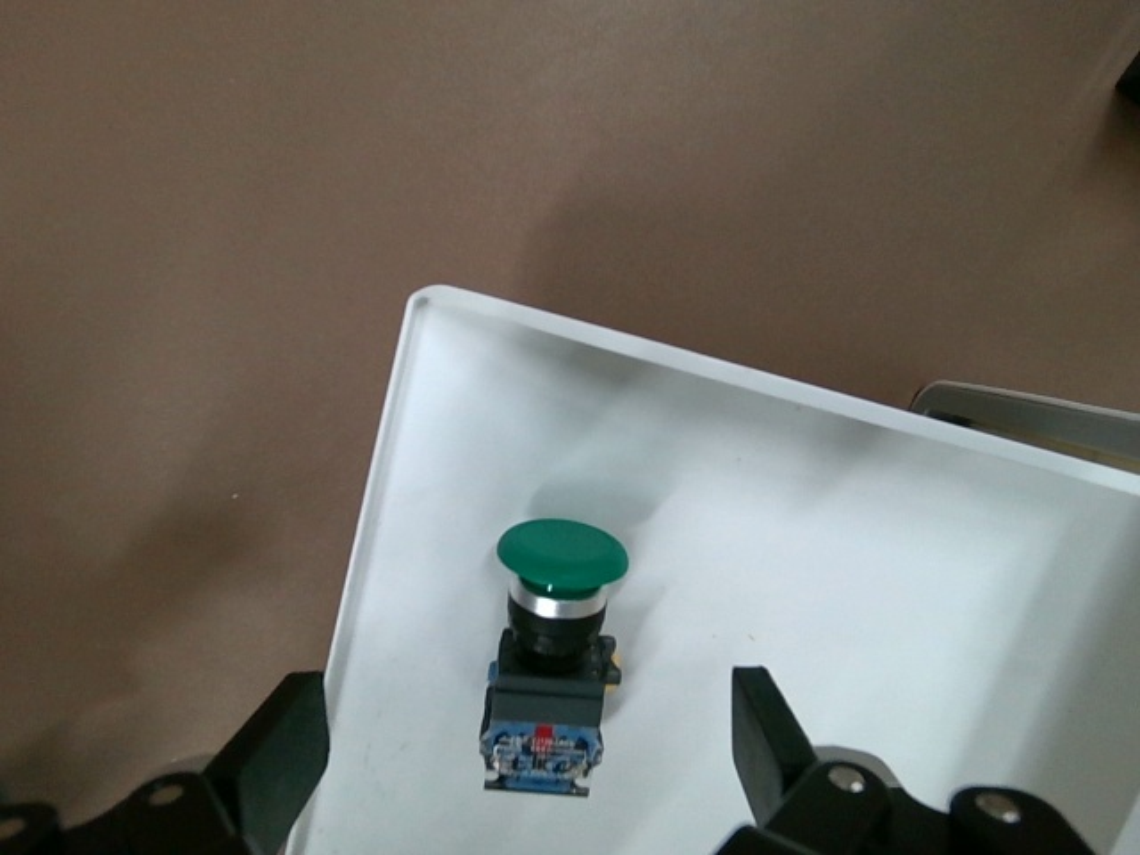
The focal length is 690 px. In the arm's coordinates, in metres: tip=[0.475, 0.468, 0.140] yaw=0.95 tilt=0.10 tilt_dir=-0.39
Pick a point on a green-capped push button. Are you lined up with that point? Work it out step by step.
Green-capped push button: at (556, 651)
Spot straight below the gripper: (532, 599)
Gap right in the image ≈ 0.007 m
Gap up in the image ≈ -0.020 m
Image right, in the arm's axes = (cos(yaw), sin(yaw)) = (cos(0.95), sin(0.95)) = (0.582, 0.813)
Image up, in the arm's axes = (-sin(yaw), cos(yaw)) = (-0.813, 0.582)
Move = gap right × image right + gap up × image up = 0.007 × (0.582, 0.813) + (-0.020) × (-0.813, 0.582) = (0.020, -0.006) m
New position = tip + move = (0.475, 0.468) + (0.020, -0.006) = (0.495, 0.462) m
Distance to move = √(0.020² + (-0.006)²) = 0.021 m
Lined up (within 0.02 m)? 0.021 ≥ 0.02, so no
